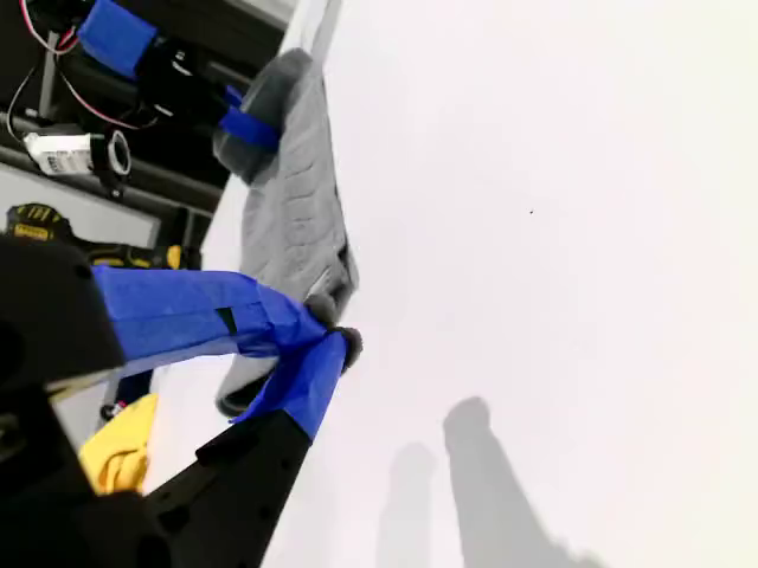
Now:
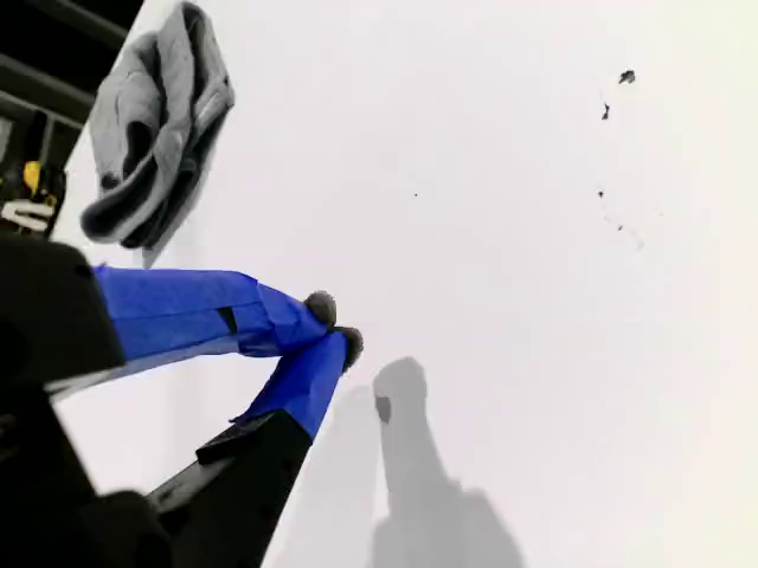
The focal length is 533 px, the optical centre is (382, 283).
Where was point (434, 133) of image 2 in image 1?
[553, 141]
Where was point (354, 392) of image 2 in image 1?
[485, 436]
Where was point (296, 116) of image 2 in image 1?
[403, 158]
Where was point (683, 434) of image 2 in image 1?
out of view
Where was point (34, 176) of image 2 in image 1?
[176, 258]
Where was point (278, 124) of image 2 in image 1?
[386, 170]
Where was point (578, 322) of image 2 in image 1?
out of view
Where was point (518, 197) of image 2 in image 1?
[668, 188]
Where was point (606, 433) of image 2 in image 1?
out of view
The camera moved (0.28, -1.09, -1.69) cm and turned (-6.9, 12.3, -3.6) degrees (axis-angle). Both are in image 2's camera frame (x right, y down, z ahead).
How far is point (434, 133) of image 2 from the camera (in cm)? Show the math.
In image 1: (553, 141)
Lens distortion: small
Without the rotation = (553, 141) rotated by (6.9, -12.3, 3.6) degrees = (448, 85)
Disparity in y = 85 - 133 = -48 px
Pixels from centre = 85 - 283 = -198 px
Depth = (focal length × move down - pixels from centre × move ahead) / disparity = (533 × (-1.09) - (-198) × (-1.69)) / (-48) = (-580.97 - 334.62) / (-48) = -915.59 / (-48) = 19.1 cm
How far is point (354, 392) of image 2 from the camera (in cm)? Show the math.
In image 1: (485, 436)
Lens distortion: small
Without the rotation = (485, 436) rotated by (6.9, -12.3, 3.6) degrees = (361, 369)
Disparity in y = 369 - 392 = -23 px
Pixels from centre = 369 - 283 = 86 px
Depth = (focal length × move down - pixels from centre × move ahead) / disparity = (533 × (-1.09) - 86 × (-1.69)) / (-23) = (-580.97 - (-145.34)) / (-23) = -435.63 / (-23) = 18.9 cm
